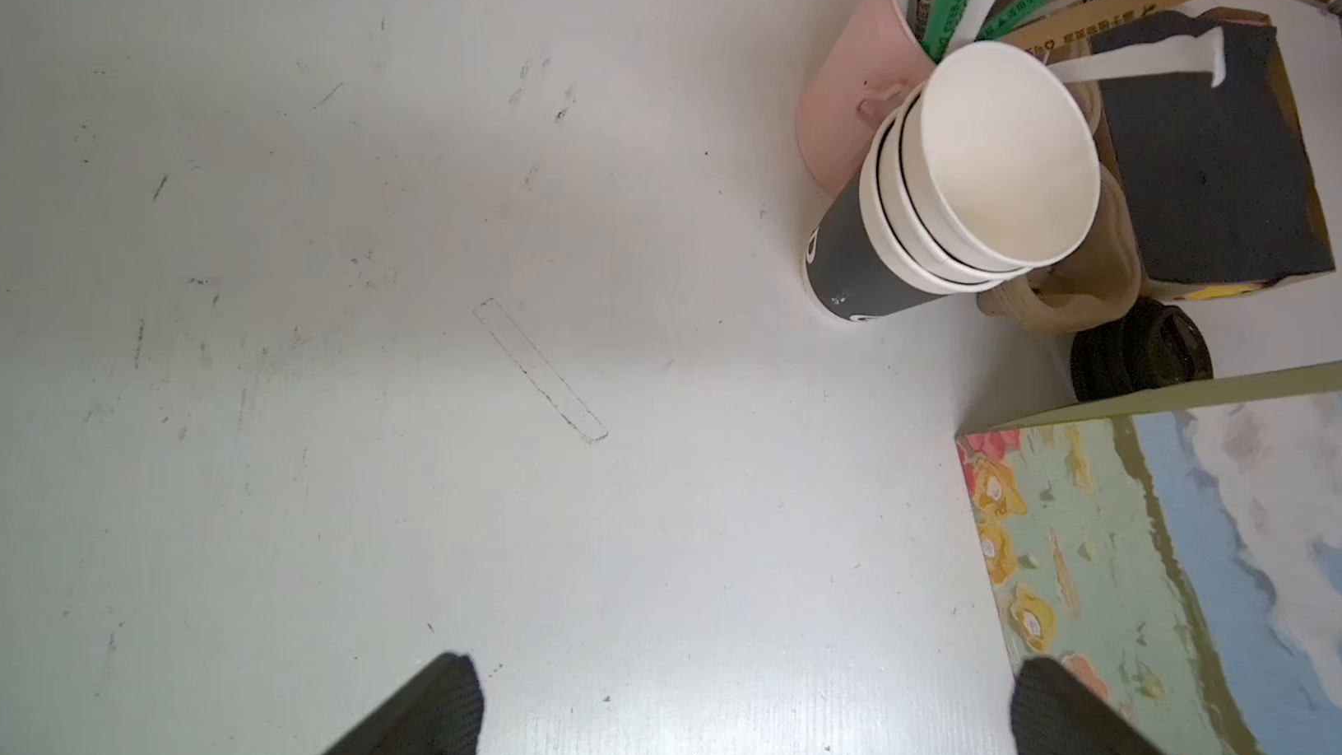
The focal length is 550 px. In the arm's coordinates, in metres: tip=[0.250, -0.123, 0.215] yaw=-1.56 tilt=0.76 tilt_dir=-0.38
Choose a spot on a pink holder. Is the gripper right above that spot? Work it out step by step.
Pink holder: at (874, 66)
Spot straight below the gripper: (611, 570)
Gap right in the picture ~ 0.103 m
Gap up in the picture ~ 0.229 m
Picture right, in the arm's axes = (cos(yaw), sin(yaw)) = (cos(-1.56), sin(-1.56)) = (0.011, -1.000)
Picture up, in the arm's axes = (-sin(yaw), cos(yaw)) = (1.000, 0.011)
Move = gap right * picture right + gap up * picture up = 0.103 * (0.011, -1.000) + 0.229 * (1.000, 0.011) = (0.230, -0.100) m
Goal = tip + move = (0.250, -0.123) + (0.230, -0.100) = (0.480, -0.223) m
Distance to move = sqrt(0.230**2 + (-0.100)**2) = 0.251 m
Lined up (within 0.02 m)? 0.251 >= 0.02, so no
